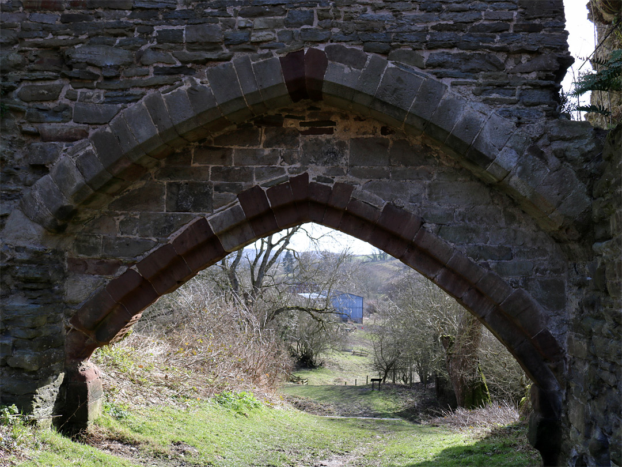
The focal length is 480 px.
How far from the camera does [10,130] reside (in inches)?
157

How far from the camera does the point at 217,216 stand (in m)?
4.03

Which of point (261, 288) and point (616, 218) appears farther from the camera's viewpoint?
point (261, 288)

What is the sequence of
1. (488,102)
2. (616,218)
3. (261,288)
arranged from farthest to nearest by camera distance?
(261,288) → (488,102) → (616,218)

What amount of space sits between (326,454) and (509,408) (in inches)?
137

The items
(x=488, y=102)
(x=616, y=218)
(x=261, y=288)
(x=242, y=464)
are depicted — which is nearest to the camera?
(x=616, y=218)

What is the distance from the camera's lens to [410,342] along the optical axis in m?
13.1

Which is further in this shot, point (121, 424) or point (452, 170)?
point (121, 424)

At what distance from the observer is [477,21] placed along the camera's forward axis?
3.69 metres

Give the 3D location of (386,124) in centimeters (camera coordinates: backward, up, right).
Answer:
(-394, 90, 63)

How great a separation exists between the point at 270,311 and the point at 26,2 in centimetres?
992

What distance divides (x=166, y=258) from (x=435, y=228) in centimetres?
226

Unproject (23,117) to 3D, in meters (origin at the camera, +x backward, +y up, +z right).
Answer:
(-4.00, 0.97, -2.41)

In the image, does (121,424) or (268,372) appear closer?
(121,424)

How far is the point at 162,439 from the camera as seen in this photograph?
4895 millimetres

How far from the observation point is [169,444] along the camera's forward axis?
4.86 m

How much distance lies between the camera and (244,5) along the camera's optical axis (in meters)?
3.83

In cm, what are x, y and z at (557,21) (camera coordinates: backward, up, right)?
(-364, 162, 189)

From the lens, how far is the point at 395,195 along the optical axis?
3.93 meters

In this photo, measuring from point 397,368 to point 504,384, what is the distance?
5647mm

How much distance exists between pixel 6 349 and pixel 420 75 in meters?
3.98

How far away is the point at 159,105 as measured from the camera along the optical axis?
3781 millimetres

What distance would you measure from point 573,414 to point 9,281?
4563 millimetres
